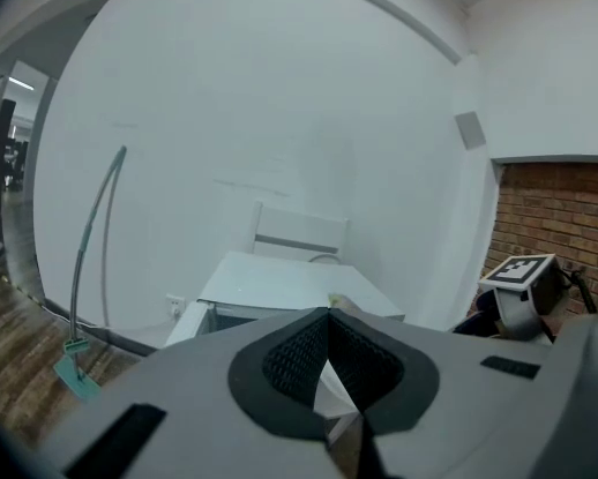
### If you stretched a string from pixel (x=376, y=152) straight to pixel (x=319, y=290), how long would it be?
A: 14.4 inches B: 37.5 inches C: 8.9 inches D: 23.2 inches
D

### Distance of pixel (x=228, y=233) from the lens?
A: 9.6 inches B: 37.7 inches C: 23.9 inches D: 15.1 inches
C

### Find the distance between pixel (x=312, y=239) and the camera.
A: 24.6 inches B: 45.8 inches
A

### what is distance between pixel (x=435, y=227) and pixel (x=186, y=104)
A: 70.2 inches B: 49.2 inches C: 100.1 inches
B

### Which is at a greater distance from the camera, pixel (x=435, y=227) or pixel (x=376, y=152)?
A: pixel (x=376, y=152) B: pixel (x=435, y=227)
B

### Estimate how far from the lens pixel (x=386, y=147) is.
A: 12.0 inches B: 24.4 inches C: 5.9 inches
B

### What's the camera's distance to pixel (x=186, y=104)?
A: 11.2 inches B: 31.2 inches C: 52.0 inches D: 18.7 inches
D

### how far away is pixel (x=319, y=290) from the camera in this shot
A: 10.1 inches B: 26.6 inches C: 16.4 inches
C

